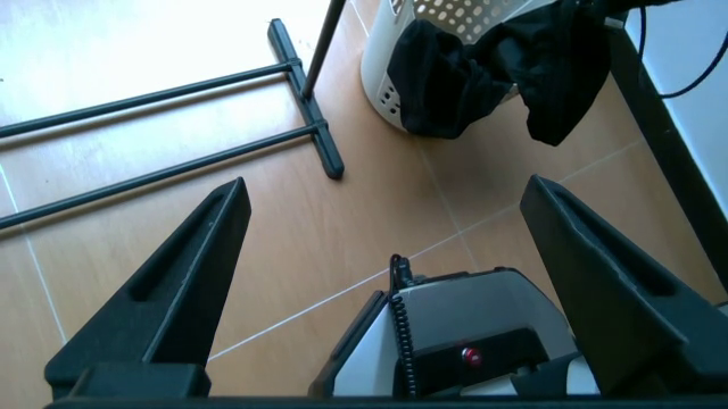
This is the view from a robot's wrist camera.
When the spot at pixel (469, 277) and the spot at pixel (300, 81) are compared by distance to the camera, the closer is the spot at pixel (469, 277).
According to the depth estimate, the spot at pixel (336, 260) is 81.7 cm from the camera.
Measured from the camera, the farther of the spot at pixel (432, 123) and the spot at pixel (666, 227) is the spot at pixel (666, 227).
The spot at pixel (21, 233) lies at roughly 66.4 cm from the camera.
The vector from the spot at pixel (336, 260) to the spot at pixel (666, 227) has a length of 103.1 cm.
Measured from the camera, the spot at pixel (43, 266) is 66.2 cm away.
